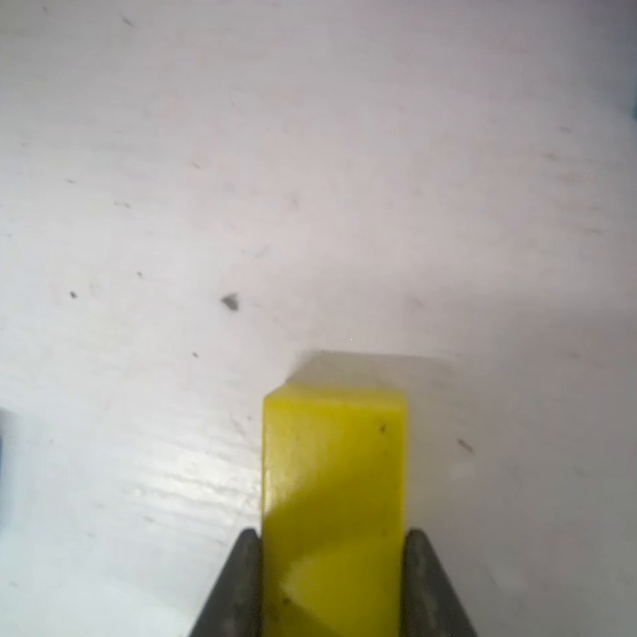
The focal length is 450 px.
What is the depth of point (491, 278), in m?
0.093
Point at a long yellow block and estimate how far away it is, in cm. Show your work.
Pixel: (332, 430)
Edge pixels: (263, 543), (402, 545)
Apparent size = sqrt((402 - 263)^2 + (545 - 543)^2) = 139 px
Physical size ≈ 2.6 cm
Distance from the camera = focal length * physical size / apparent size = 450 * 2.6 / 139 = 8.4 cm
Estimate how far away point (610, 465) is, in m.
0.091
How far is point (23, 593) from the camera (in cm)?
11.8
